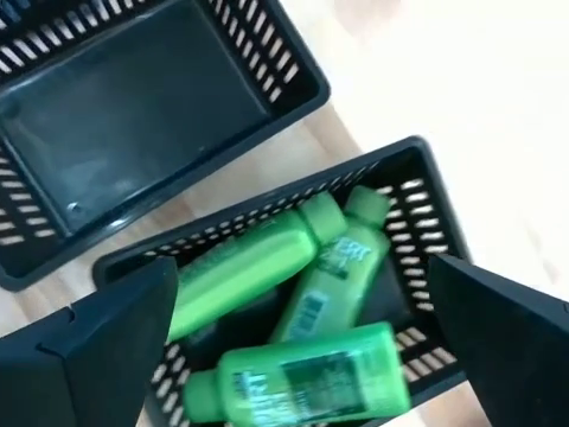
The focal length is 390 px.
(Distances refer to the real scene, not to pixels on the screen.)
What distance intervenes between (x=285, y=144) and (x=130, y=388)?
0.538ft

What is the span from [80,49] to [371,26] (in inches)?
6.50

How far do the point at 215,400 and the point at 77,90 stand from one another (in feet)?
0.556

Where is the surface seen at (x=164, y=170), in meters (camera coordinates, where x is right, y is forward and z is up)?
(-0.065, 0.206, 0.023)

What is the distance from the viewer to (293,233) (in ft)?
0.576

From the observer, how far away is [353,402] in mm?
158

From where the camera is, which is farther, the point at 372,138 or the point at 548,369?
the point at 372,138

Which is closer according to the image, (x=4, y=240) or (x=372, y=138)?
(x=4, y=240)

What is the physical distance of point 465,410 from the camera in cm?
23.6

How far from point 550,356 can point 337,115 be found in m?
0.177

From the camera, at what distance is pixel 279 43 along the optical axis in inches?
6.83

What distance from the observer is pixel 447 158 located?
239 millimetres

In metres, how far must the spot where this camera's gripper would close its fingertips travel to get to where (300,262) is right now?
0.068

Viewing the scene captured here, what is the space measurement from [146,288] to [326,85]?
4.68 inches

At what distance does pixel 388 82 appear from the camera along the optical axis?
0.233 meters

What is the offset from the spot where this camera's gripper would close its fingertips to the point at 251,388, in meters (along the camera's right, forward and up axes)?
(-0.022, 0.055, -0.056)

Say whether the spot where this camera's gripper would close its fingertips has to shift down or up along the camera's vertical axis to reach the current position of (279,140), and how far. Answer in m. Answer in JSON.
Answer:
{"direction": "up", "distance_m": 0.060}

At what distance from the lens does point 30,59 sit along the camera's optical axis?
188 millimetres

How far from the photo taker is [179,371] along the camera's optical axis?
0.186m

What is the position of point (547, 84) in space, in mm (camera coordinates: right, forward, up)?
(171, 253, 84)

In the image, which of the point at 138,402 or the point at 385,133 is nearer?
the point at 138,402

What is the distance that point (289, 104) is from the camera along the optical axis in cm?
19.3

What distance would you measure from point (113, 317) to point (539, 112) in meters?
0.281

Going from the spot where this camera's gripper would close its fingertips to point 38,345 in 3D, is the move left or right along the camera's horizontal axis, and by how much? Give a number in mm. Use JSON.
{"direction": "left", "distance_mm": 47}

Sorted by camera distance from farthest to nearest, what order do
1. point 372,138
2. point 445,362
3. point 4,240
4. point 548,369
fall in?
point 372,138 > point 445,362 > point 4,240 > point 548,369

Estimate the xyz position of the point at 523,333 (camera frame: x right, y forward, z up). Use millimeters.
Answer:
(48, 78, -24)

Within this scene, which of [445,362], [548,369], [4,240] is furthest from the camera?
[445,362]
